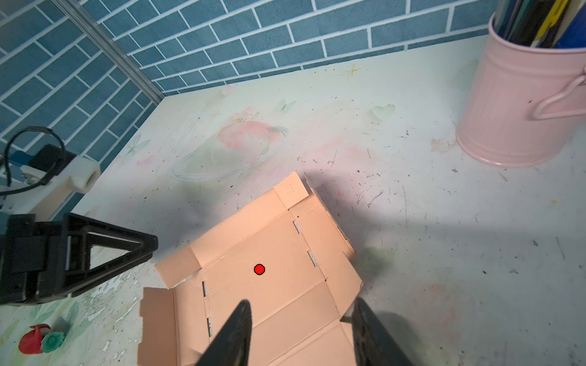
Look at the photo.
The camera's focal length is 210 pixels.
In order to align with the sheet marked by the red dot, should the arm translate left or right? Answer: left
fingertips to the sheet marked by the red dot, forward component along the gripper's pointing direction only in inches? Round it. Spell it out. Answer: five inches
